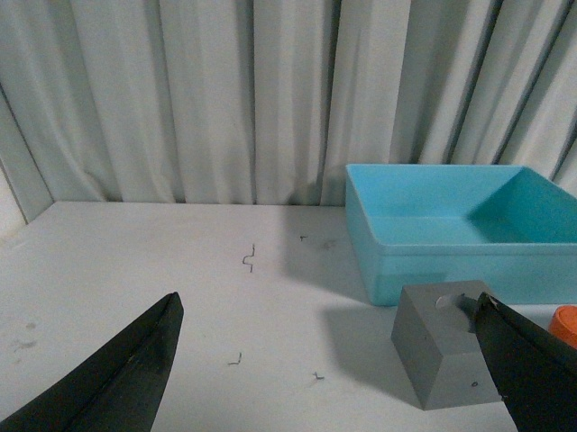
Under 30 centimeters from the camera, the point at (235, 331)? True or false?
false
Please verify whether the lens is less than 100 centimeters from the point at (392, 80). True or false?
true
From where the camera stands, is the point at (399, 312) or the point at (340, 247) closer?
the point at (399, 312)
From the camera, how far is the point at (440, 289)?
36.7 centimeters
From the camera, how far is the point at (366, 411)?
34.0 centimeters
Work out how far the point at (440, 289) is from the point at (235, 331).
23.2 centimeters
